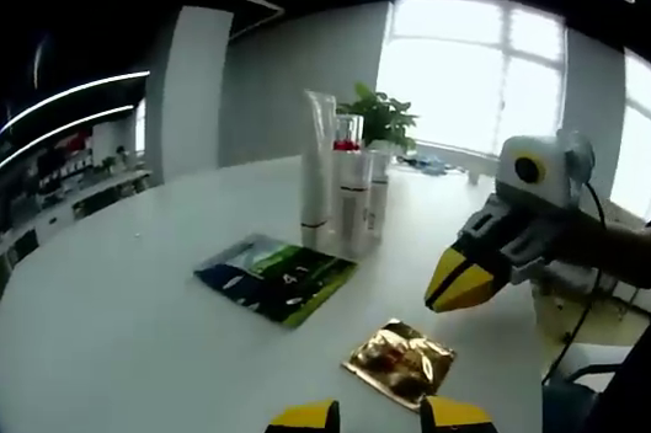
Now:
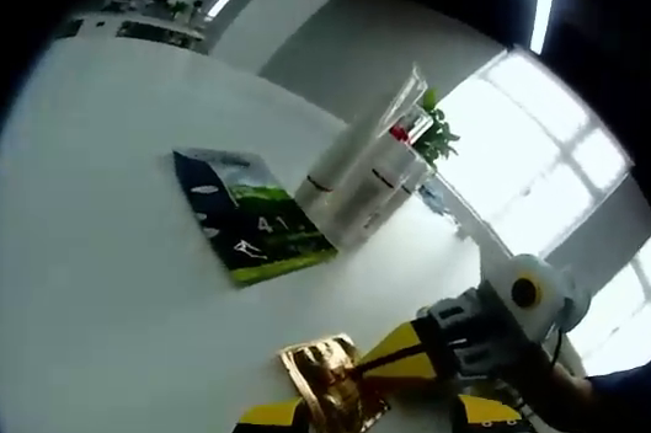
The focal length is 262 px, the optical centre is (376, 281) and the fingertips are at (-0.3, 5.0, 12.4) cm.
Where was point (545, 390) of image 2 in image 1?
[611, 252]
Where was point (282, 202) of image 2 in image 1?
[295, 254]
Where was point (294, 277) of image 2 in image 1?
[333, 299]
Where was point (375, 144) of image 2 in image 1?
[332, 165]
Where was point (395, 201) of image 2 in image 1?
[377, 196]
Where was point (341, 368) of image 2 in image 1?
[399, 345]
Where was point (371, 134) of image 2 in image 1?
[321, 161]
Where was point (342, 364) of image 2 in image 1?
[399, 343]
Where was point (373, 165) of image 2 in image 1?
[340, 183]
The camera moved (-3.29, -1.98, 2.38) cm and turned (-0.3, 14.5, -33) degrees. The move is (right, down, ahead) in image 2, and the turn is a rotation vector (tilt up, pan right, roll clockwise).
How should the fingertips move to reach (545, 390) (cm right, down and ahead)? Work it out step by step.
Match in image 1: (611, 252)
Lens distortion: too large to triangulate
Depth ≈ 22.6 cm
Right of the camera ≈ 18.7 cm
Down from the camera ≈ 12.0 cm
Offset = (right, down, depth) − fingertips = (18.7, 12.0, 22.6) − (-0.3, 5.0, 12.4) = (19.0, 7.0, 10.2) cm
Between the fingers? no
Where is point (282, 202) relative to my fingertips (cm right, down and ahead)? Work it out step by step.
Match in image 1: (295, 254)
Lens distortion: too large to triangulate
Depth ≈ 22.9 cm
Right of the camera ≈ -9.0 cm
Down from the camera ≈ -7.6 cm
Offset = (right, down, depth) − fingertips = (-9.0, -7.6, 22.9) − (-0.3, 5.0, 12.4) = (-8.7, -12.6, 10.5) cm
Between the fingers? no
